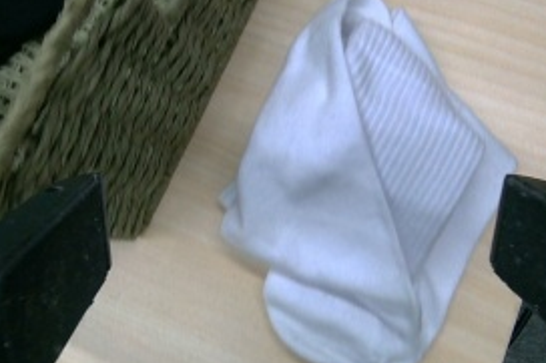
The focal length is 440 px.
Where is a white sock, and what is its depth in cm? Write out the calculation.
Position in the image: (362, 197)
Edge pixels: (290, 348), (428, 54)
Size in the image = sqrt((428 - 290)**2 + (348 - 54)**2) = 325 px
True size ~ 15.5 cm
Depth = focal length * true size / size in the image = 440 * 15.5 / 325 = 21.0 cm
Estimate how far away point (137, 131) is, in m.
0.174
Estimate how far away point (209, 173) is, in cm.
22.5
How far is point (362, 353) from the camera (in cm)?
20.0
